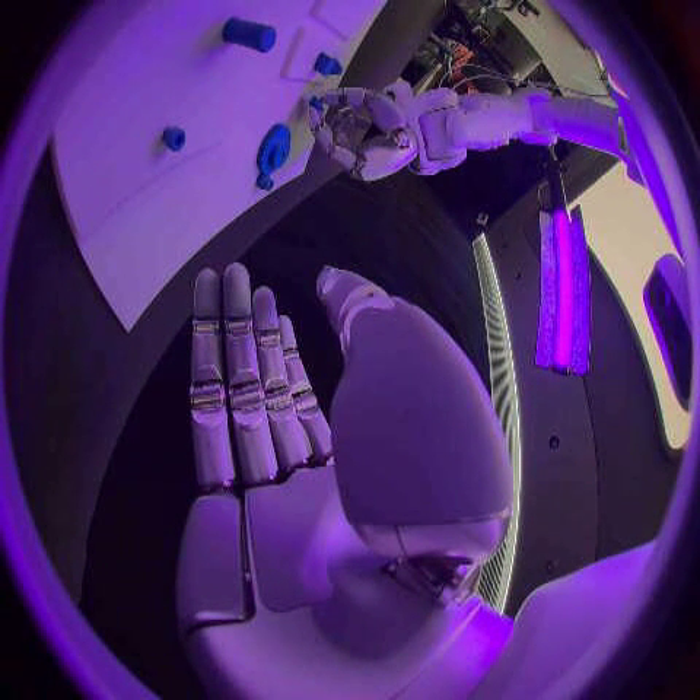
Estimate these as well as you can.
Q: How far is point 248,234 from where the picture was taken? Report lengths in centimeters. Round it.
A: 31 centimeters
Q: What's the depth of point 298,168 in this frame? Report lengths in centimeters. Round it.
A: 32 centimeters
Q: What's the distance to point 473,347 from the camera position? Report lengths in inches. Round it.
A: 67 inches
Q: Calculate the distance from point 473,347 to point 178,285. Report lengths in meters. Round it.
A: 2.11 meters
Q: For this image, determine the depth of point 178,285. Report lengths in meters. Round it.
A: 0.19 meters
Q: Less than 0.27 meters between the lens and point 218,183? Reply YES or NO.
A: YES
